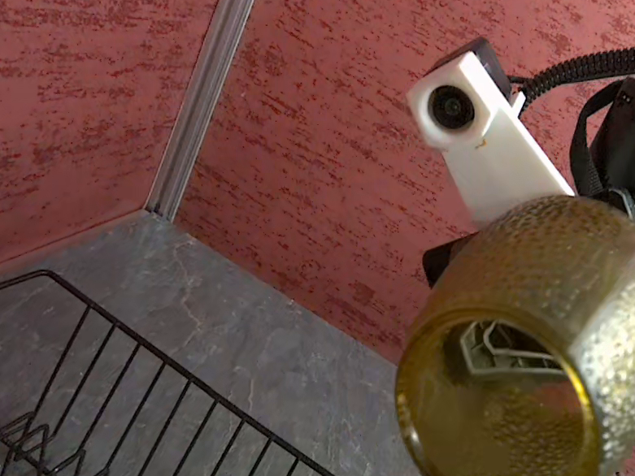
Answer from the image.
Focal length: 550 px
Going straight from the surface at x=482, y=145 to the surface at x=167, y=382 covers 18.4 inches.
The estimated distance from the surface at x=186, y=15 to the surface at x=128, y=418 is 17.9 inches.
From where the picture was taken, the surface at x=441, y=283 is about 6.1 inches away.
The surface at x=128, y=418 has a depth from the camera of 22.2 inches.
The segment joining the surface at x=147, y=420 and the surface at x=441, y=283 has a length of 18.8 inches.
